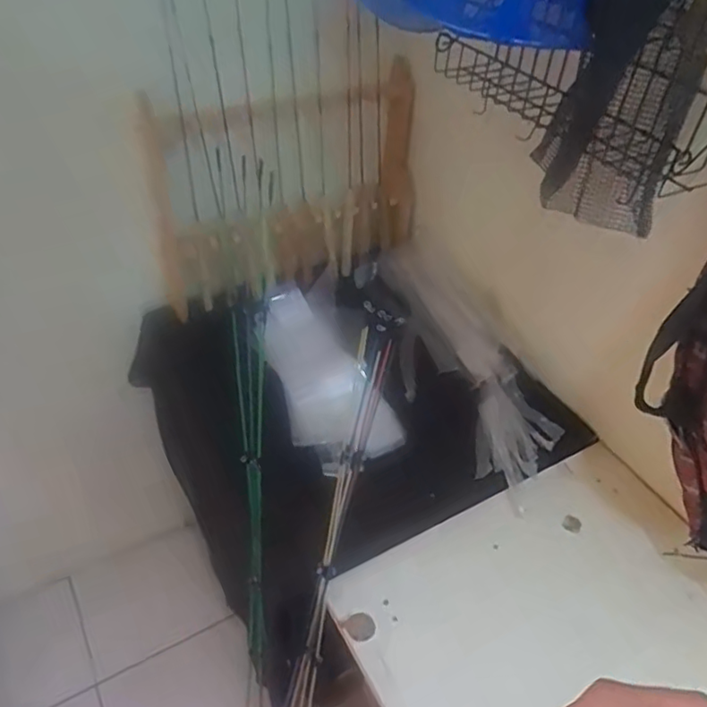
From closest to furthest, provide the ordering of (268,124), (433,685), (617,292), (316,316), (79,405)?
1. (433,685)
2. (617,292)
3. (268,124)
4. (316,316)
5. (79,405)

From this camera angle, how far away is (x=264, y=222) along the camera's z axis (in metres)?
1.089

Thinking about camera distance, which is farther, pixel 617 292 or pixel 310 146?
pixel 310 146

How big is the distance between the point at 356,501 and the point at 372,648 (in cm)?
18.6

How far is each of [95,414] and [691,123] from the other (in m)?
1.272

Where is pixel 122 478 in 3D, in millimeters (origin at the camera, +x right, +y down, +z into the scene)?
(-564, 304, 1508)

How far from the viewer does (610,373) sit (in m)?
0.938

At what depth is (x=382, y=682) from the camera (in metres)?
0.692

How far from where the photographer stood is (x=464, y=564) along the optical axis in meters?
0.802

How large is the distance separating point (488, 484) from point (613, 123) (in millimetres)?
520

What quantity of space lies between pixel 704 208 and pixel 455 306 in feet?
1.269

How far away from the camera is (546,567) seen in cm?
80.4

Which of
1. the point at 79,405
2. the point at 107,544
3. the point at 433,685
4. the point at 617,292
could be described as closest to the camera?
the point at 433,685

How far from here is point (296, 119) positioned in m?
1.049

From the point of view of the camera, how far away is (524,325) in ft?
3.230

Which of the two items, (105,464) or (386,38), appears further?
(105,464)

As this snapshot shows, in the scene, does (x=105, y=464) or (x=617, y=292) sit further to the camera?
(x=105, y=464)

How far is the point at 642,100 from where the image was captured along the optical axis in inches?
19.59

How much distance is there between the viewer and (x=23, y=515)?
149.9 cm

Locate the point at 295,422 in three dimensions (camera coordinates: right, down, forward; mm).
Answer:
(-84, 102, 904)

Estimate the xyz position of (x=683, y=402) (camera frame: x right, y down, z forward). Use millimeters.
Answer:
(338, 50, 627)

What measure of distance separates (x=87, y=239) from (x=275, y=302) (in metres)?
0.396

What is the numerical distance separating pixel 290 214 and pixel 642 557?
783 mm
